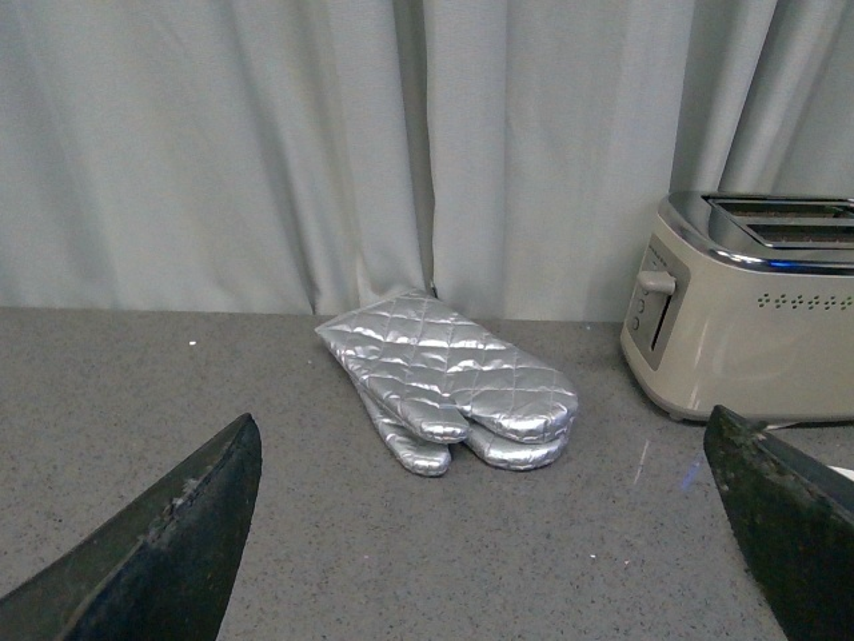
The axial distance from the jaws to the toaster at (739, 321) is 30.8 cm.
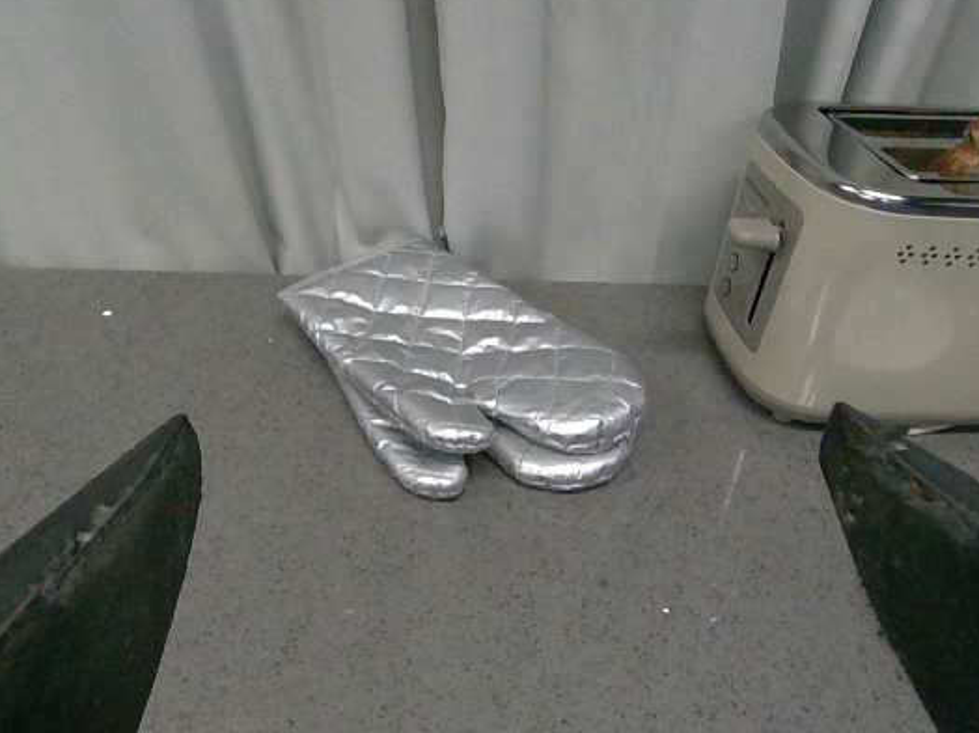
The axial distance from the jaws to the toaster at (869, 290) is 30.8 cm.
